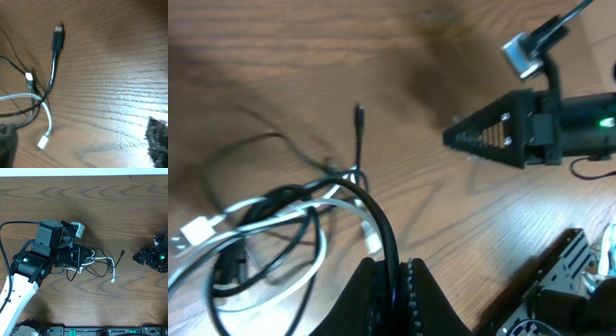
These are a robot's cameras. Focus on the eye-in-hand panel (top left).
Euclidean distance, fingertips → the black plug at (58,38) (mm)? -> 113 millimeters
